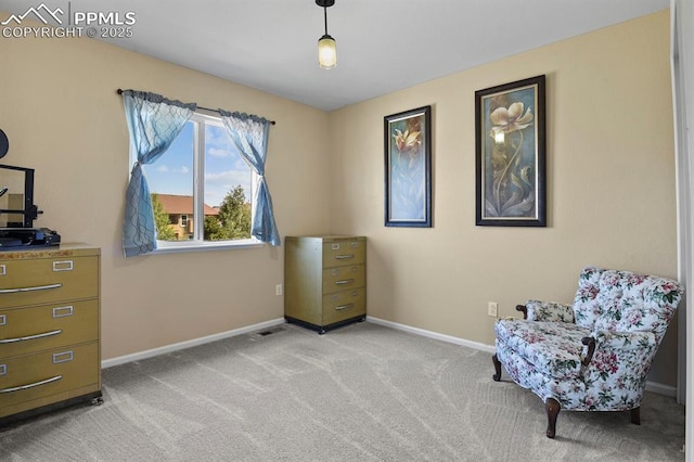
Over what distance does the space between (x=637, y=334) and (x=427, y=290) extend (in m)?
1.83

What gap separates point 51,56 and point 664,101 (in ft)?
13.6

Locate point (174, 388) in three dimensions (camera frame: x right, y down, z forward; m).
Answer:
(-1.16, 1.06, 2.42)

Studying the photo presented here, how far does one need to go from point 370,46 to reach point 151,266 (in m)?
2.52

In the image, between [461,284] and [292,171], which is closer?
[461,284]

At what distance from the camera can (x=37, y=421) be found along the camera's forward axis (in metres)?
2.02

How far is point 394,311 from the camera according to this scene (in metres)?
3.88

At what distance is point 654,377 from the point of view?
7.90ft

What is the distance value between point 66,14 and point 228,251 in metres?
2.11

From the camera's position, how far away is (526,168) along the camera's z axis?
2906 mm

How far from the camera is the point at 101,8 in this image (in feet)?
7.66

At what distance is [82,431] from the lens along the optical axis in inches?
76.3

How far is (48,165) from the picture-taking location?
2514 mm

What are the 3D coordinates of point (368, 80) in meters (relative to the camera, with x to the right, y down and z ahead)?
(0.21, -1.47, 3.54)

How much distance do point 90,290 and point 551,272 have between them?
3.21 m

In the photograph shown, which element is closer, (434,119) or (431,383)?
(431,383)

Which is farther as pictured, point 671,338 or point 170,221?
point 170,221

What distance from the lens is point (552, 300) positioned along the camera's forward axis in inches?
111

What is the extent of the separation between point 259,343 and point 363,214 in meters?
1.78

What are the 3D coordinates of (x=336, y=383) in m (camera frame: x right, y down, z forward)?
(-0.07, 1.06, 2.53)

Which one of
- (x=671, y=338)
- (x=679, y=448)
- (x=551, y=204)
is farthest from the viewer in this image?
(x=551, y=204)

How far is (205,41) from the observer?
276cm

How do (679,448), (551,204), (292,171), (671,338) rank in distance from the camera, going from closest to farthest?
(679,448), (671,338), (551,204), (292,171)
